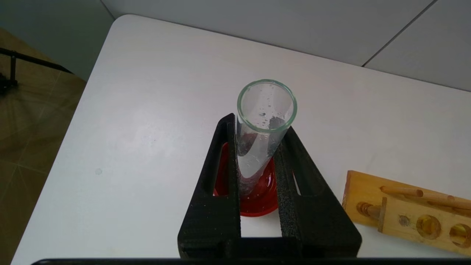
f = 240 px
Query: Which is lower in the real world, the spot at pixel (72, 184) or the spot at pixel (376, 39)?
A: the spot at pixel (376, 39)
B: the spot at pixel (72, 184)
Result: B
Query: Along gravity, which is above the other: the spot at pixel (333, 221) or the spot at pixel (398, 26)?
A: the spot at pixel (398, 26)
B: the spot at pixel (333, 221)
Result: B
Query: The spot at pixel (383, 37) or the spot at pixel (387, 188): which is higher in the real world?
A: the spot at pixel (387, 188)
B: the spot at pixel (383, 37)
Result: B
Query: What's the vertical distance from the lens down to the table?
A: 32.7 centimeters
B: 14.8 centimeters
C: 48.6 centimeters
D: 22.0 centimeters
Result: A
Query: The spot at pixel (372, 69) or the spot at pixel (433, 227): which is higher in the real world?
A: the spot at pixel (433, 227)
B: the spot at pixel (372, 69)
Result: A
